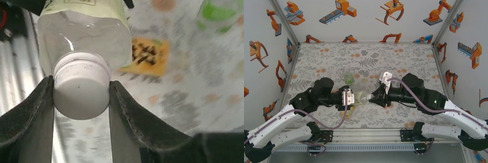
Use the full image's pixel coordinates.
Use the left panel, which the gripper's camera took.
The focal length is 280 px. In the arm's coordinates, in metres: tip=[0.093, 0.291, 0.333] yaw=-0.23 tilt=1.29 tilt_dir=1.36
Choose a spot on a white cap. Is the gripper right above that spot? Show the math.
White cap: pixel (81, 99)
Where the gripper would land: (83, 84)
Error right in the picture ≈ 0.001 m
Error up in the picture ≈ -0.016 m
Picture right, in the arm's axes = (cos(yaw), sin(yaw)) = (cos(-0.23), sin(-0.23)) = (0.974, -0.228)
Picture up, in the arm's axes = (-sin(yaw), cos(yaw)) = (0.228, 0.974)
Move = error right × picture right + error up × picture up = 0.001 × (0.974, -0.228) + (-0.016) × (0.228, 0.974) = (-0.003, -0.016) m
New position = tip + move = (0.093, 0.291) + (-0.003, -0.016) = (0.090, 0.275) m
Distance to move = √((-0.003)² + (-0.016)²) = 0.016 m
Lined up (within 0.02 m)? 0.016 < 0.02, so yes
